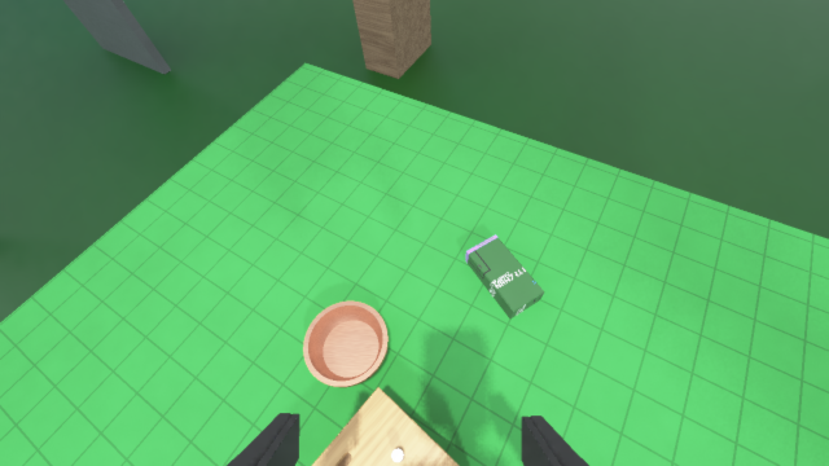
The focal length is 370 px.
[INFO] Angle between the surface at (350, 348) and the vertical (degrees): 90°
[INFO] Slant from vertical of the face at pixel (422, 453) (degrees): 90°
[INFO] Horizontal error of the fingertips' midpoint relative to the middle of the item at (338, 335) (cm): 8.0 cm
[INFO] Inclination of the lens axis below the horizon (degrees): 58°
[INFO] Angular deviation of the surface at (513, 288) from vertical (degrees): 90°
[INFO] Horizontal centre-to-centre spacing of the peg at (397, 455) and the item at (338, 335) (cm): 7.5 cm
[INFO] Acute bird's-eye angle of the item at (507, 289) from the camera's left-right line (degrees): 60°
